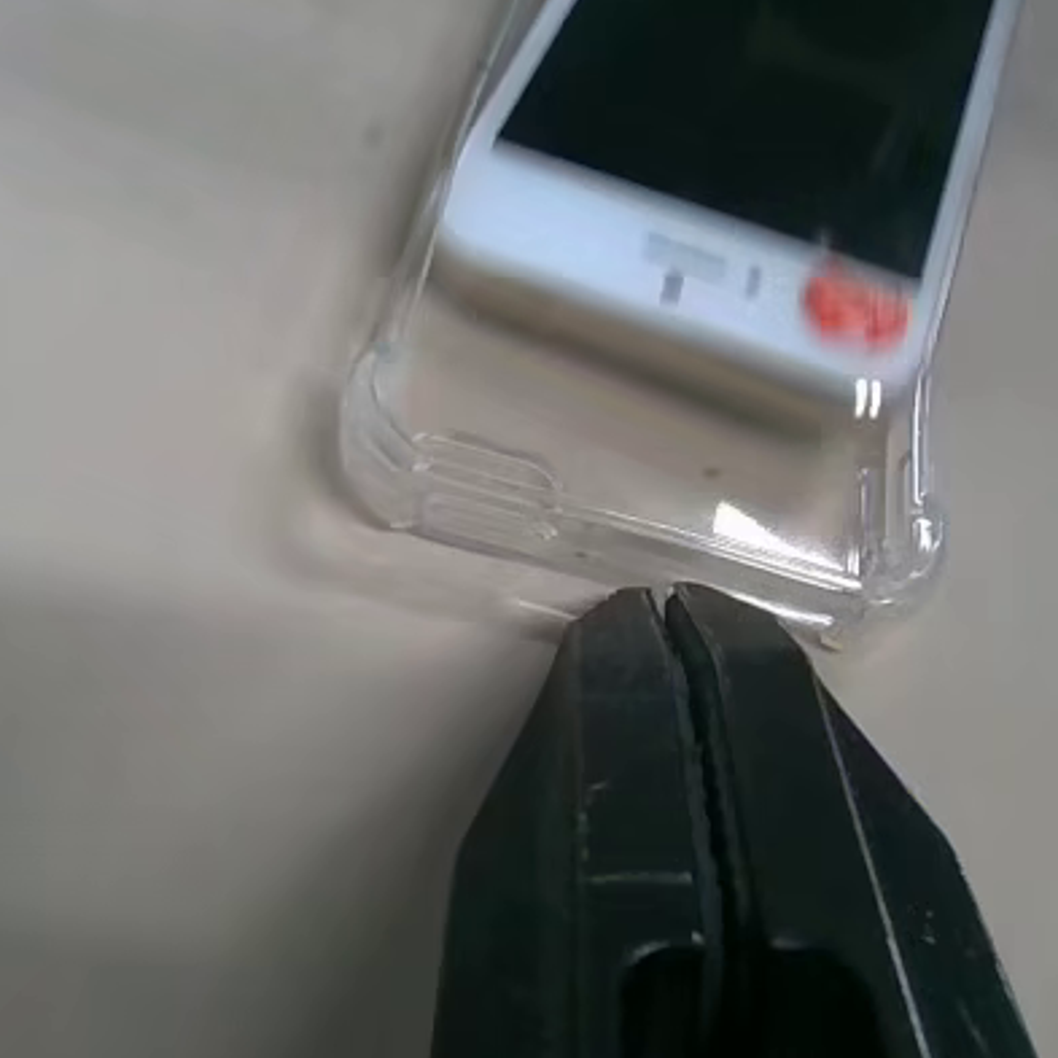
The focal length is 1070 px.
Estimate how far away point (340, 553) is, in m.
0.101
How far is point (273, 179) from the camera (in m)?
0.116
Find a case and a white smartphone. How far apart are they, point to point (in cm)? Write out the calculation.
Case: pixel (494, 437), depth ~ 10.7 cm
White smartphone: pixel (720, 160), depth ~ 11.6 cm
Gap across the image ~ 4.0 cm
Depth gap = 11.6 - 10.7 = 0.9 cm
Straight-line distance = sqrt(gap across the image**2 + depth gap**2) = sqrt(4.0**2 + 0.9**2) = 4.1 cm
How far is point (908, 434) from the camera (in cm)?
11.7
